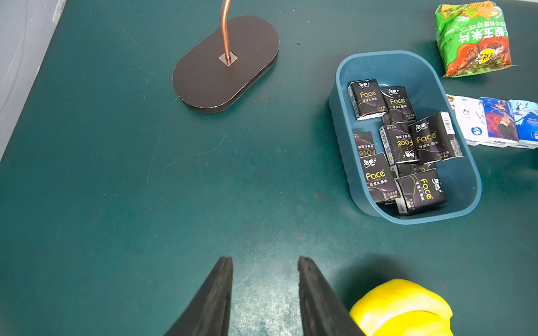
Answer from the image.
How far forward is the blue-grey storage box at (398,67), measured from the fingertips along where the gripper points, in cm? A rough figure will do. 27
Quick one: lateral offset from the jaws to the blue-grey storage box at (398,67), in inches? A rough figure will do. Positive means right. 8
